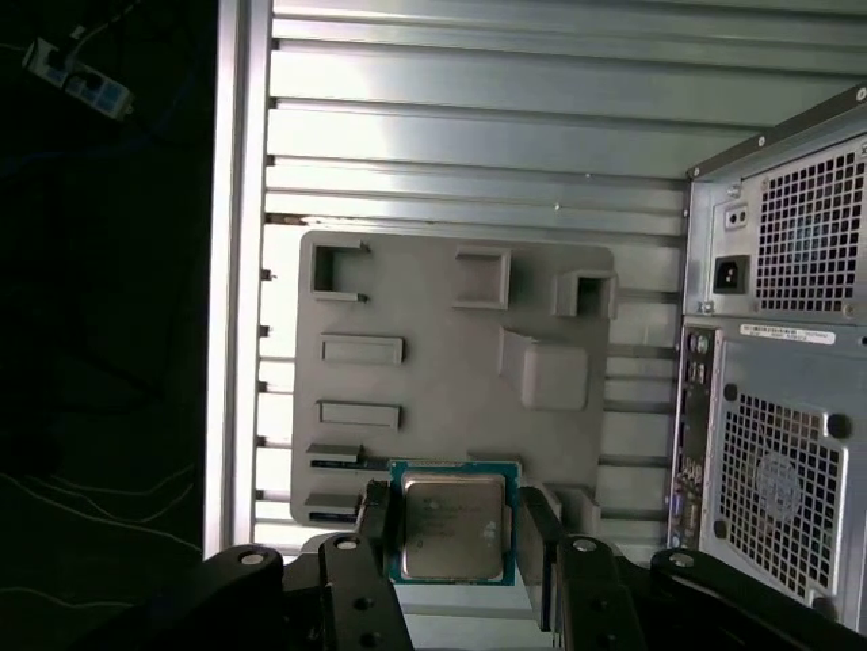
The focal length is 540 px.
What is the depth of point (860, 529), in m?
0.215
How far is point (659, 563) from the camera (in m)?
0.106
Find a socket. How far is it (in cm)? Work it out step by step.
Location: (106, 95)
Edge pixels: (27, 51), (131, 110)
Apparent size = √((131 − 27)² + (110 − 51)²) = 120 px
Physical size ≈ 25.6 cm
Distance from the camera = focal length × physical size / apparent size = 540 × 25.6 / 120 = 115.2 cm
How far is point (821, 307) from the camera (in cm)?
26.0
